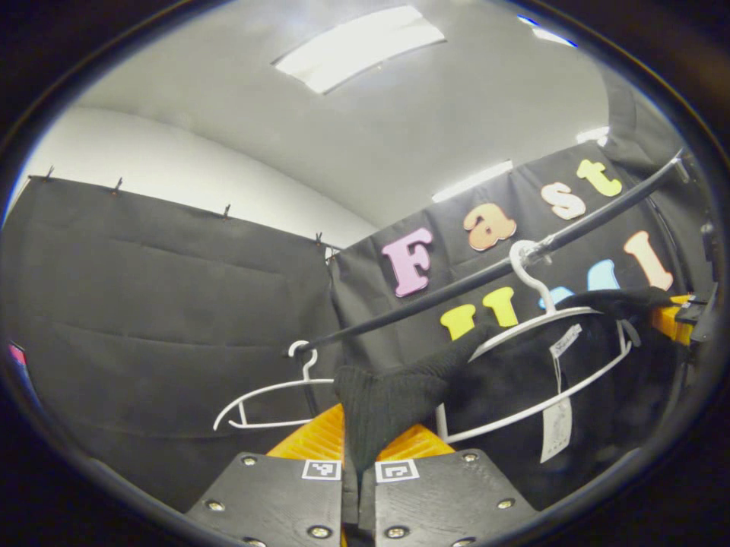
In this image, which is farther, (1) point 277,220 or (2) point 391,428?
(1) point 277,220

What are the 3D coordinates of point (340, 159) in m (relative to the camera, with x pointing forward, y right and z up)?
(2.284, -0.251, 1.362)

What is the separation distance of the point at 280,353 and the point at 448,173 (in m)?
2.732

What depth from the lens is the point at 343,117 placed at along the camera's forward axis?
1.781m

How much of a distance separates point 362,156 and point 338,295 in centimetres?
178.3

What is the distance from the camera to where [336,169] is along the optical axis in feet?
7.942

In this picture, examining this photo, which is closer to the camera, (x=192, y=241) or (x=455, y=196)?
(x=192, y=241)

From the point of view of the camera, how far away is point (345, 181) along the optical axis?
8.586 feet

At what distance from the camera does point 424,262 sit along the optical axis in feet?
3.847

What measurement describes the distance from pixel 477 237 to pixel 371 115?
168.3 cm

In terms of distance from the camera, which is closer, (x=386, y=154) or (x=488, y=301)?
(x=488, y=301)

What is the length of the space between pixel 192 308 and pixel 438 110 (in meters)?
2.534

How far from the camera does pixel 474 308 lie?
934mm

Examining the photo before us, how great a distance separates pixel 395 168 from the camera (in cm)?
246.5

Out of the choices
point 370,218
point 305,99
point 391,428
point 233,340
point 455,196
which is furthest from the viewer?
point 370,218

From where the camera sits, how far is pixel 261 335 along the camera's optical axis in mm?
894

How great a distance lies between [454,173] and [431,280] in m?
2.139

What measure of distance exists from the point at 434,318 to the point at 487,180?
910mm

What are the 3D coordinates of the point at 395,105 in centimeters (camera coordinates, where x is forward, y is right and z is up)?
(169.7, 28.5, 172.1)

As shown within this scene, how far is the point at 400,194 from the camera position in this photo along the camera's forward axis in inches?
113.51

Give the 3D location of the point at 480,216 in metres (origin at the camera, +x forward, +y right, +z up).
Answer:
(1.098, 0.580, 0.323)

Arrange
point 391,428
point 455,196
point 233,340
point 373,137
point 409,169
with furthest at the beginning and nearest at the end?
point 409,169, point 373,137, point 455,196, point 233,340, point 391,428

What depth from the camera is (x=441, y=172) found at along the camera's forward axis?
2532mm
